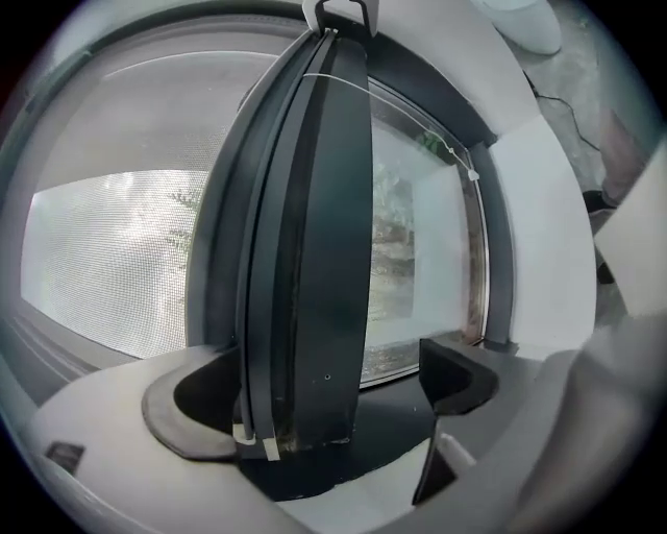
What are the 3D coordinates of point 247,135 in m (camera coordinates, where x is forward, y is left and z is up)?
(0.097, 0.072, 0.108)

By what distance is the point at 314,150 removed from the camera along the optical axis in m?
0.118

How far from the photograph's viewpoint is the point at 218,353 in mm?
75

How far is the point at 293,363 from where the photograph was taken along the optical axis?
10.5 centimetres

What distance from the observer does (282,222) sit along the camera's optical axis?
104 millimetres

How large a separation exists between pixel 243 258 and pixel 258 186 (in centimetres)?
5.3

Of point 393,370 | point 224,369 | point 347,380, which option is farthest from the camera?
point 393,370

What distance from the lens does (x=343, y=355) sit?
0.403ft

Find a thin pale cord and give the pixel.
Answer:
(419, 123)

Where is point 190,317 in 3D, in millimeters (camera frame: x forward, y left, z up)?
(79, 94, -33)

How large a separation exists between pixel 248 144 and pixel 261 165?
0.024 metres

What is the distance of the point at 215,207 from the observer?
3.52 inches

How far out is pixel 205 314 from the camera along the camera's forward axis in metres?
0.084

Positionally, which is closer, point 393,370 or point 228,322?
point 228,322

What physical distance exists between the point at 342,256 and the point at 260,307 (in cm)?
7.1

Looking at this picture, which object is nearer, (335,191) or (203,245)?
(203,245)

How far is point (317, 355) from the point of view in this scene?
0.373 feet

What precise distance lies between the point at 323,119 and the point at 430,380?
0.754 ft
